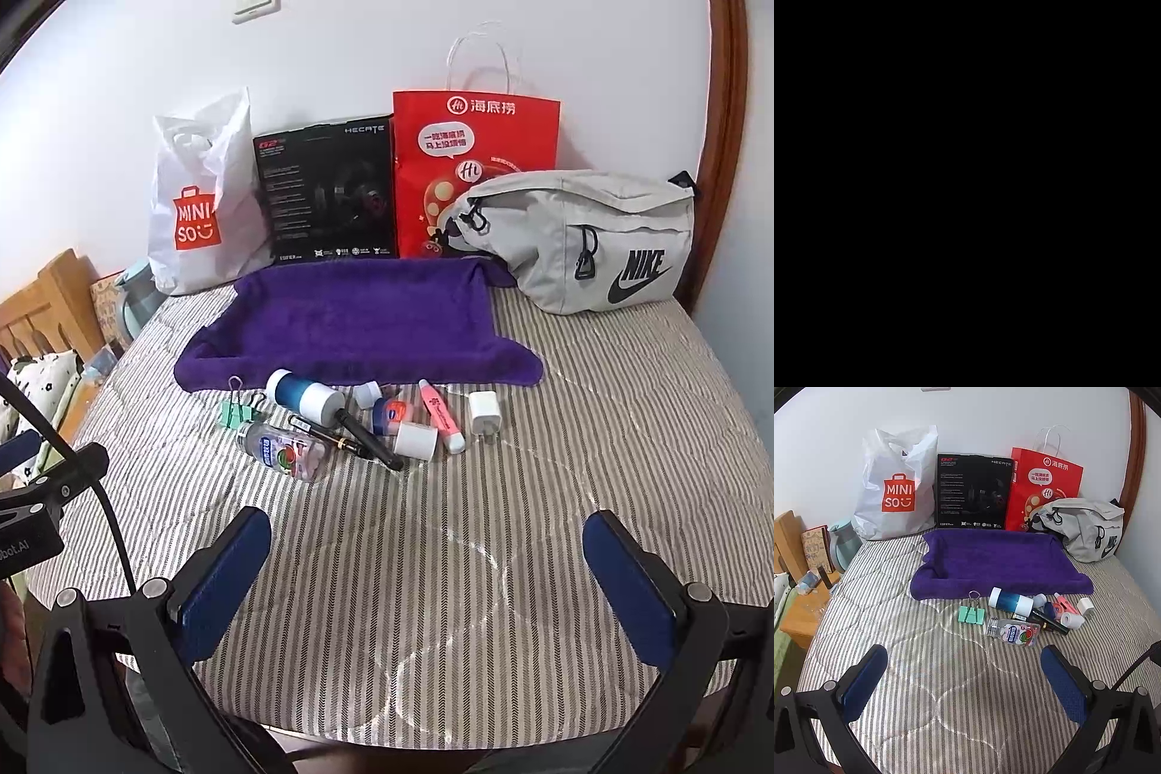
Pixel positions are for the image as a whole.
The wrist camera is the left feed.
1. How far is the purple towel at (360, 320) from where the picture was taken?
45 centimeters
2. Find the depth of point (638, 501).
24 centimeters
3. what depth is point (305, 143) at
44 centimeters
